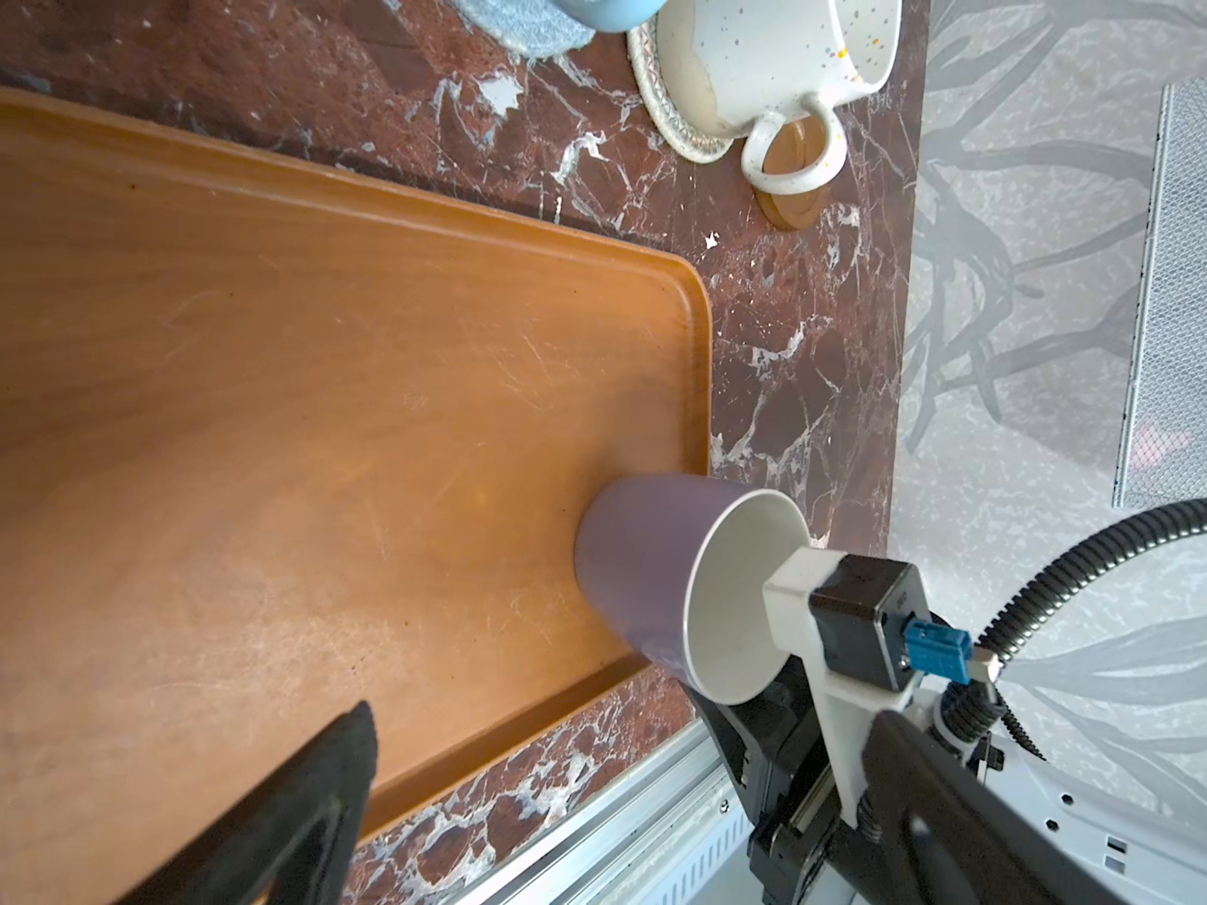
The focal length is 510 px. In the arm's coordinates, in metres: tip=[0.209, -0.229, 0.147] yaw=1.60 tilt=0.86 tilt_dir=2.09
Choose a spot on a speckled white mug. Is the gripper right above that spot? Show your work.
Speckled white mug: pixel (759, 61)
Spot straight below the gripper: (351, 571)
Error right in the image ~ 0.163 m
Error up in the image ~ 0.203 m
Image right, in the arm's axes = (cos(yaw), sin(yaw)) = (cos(1.60), sin(1.60)) = (-0.029, 1.000)
Image up, in the arm's axes = (-sin(yaw), cos(yaw)) = (-1.000, -0.029)
Move = error right * image right + error up * image up = 0.163 * (-0.029, 1.000) + 0.203 * (-1.000, -0.029) = (-0.208, 0.157) m
Target = tip + move = (0.209, -0.229) + (-0.208, 0.157) = (0.001, -0.072) m
Distance to move = sqrt((-0.208)**2 + 0.157**2) = 0.261 m
Lined up (within 0.02 m)? 0.261 >= 0.02, so no
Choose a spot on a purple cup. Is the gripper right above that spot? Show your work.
Purple cup: pixel (683, 541)
Spot straight below the gripper: (351, 571)
Error right in the image ~ 0.104 m
Error up in the image ~ 0.004 m
Image right, in the arm's axes = (cos(yaw), sin(yaw)) = (cos(1.60), sin(1.60)) = (-0.029, 1.000)
Image up, in the arm's axes = (-sin(yaw), cos(yaw)) = (-1.000, -0.029)
Move = error right * image right + error up * image up = 0.104 * (-0.029, 1.000) + 0.004 * (-1.000, -0.029) = (-0.007, 0.104) m
Target = tip + move = (0.209, -0.229) + (-0.007, 0.104) = (0.202, -0.125) m
Distance to move = sqrt((-0.007)**2 + 0.104**2) = 0.104 m
Lined up (within 0.02 m)? 0.104 >= 0.02, so no
